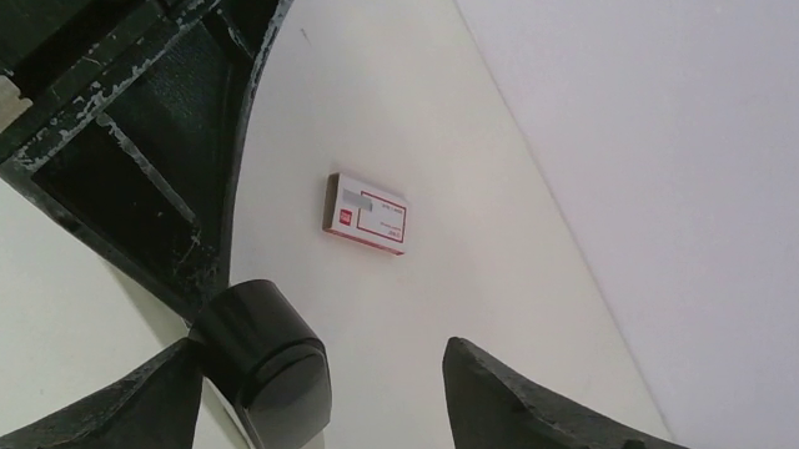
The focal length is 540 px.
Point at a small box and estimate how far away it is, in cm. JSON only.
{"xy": [363, 217], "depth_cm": 36.6}
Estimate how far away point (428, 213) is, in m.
0.422
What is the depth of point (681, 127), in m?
0.427
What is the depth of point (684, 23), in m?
0.380
